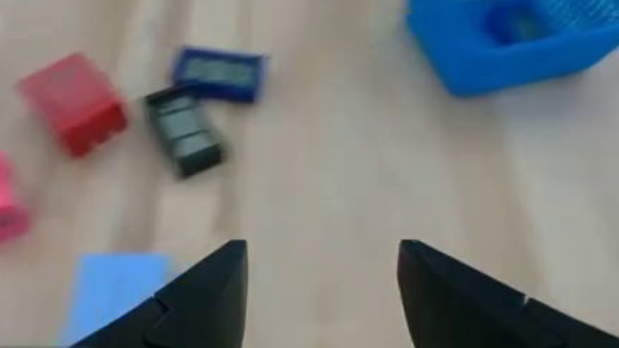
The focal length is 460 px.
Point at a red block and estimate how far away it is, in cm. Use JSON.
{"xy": [74, 103], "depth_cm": 27.7}
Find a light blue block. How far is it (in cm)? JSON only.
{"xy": [113, 286], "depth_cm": 22.0}
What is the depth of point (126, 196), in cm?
27.8
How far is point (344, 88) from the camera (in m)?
0.335
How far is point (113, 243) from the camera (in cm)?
26.2
